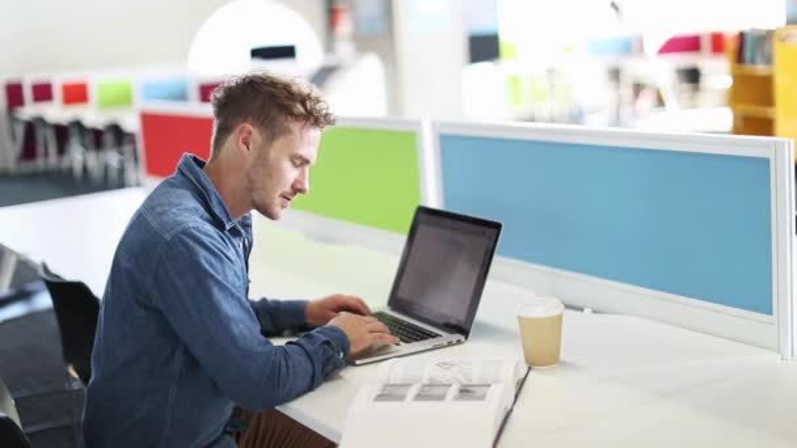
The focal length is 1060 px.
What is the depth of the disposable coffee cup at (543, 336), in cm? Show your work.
Edges: (540, 297), (540, 367)
Real size ≈ 12.2 cm
Size in the image = 367 - 297 = 70 px
Depth = focal length · real size / size in the image = 1060 · 12.2 / 70 = 184.7 cm
